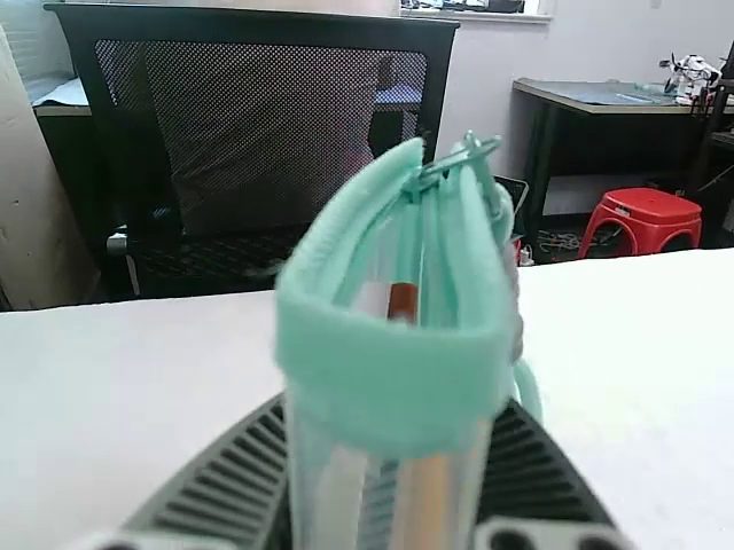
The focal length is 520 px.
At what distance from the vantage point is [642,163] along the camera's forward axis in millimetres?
2305

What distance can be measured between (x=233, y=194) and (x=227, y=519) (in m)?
0.63

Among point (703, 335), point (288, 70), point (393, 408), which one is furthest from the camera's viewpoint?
point (288, 70)

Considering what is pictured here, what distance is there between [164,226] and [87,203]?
0.78m

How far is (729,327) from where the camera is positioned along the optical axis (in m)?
0.45

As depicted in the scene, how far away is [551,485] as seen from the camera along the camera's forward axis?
0.392 ft

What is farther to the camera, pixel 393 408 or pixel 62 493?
pixel 62 493

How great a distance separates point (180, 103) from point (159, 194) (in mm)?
127

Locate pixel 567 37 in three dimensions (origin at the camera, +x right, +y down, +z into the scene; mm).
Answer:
(821, -978, 2134)

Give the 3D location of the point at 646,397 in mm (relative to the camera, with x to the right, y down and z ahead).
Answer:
(193, 84, 359)

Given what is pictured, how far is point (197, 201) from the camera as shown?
0.70 meters

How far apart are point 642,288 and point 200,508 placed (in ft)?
1.63

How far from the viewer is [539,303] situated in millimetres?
474

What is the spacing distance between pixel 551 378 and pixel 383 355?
31.0 centimetres

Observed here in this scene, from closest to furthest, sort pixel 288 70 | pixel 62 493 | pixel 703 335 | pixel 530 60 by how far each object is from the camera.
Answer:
pixel 62 493, pixel 703 335, pixel 288 70, pixel 530 60

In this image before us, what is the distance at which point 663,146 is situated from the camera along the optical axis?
2.29 meters

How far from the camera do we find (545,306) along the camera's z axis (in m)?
0.47

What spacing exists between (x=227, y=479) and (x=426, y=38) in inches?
22.85

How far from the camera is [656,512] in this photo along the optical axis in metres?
0.28

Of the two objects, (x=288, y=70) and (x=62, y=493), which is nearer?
(x=62, y=493)

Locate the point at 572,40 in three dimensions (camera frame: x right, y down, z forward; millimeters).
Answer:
(848, -969, 2145)

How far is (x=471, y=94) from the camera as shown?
7.119ft
